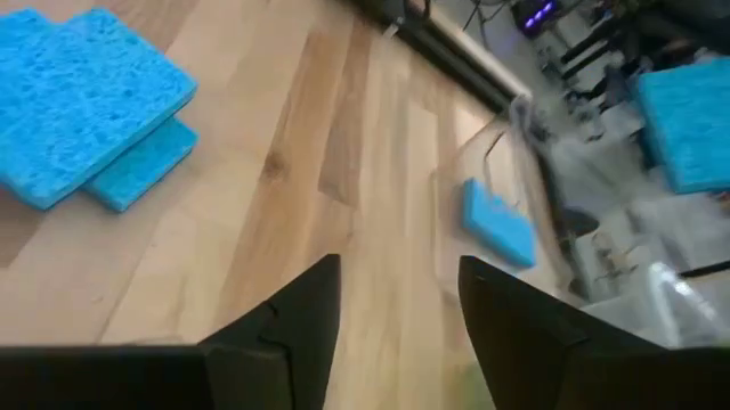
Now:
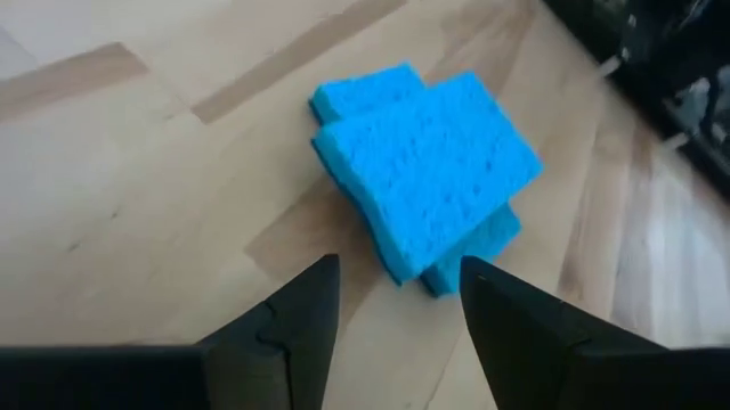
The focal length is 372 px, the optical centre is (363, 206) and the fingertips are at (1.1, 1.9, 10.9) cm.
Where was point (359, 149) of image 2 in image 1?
out of view
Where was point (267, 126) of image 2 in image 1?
out of view
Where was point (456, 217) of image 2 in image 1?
[90, 144]
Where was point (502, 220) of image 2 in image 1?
[173, 134]
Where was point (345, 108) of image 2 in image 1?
out of view
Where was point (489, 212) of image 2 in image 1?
[132, 132]
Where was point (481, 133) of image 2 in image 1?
[117, 65]
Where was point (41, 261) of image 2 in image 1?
out of view
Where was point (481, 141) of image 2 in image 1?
[117, 72]
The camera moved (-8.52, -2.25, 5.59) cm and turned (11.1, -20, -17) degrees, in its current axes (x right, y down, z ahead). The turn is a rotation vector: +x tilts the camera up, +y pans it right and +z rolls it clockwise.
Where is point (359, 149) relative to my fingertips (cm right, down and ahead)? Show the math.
Match in image 1: out of view, so can't triangulate
Depth by eye ≈ 13.2 cm
Right of the camera = (x − centre x) × depth / focal length = (359 − 363) × 13.2 / 372 = -0.1 cm
Down from the camera = (y − centre y) × depth / focal length = (149 − 206) × 13.2 / 372 = -2.0 cm
From the fingertips = (right, down, depth) − fingertips = (-0.1, -2.0, 13.2) − (1.1, 1.9, 10.9) = (-1.2, -3.9, 2.3) cm
Would the fingertips close on that exact spot? no
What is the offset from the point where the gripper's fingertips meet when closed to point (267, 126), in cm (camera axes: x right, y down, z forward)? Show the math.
Match in image 1: out of view, so can't triangulate
Depth by eye ≈ 16.1 cm
Right of the camera = (x − centre x) × depth / focal length = (267 − 363) × 16.1 / 372 = -4.2 cm
Down from the camera = (y − centre y) × depth / focal length = (126 − 206) × 16.1 / 372 = -3.5 cm
From the fingertips = (right, down, depth) − fingertips = (-4.2, -3.5, 16.1) − (1.1, 1.9, 10.9) = (-5.3, -5.4, 5.2) cm
Would the fingertips close on that exact spot? no
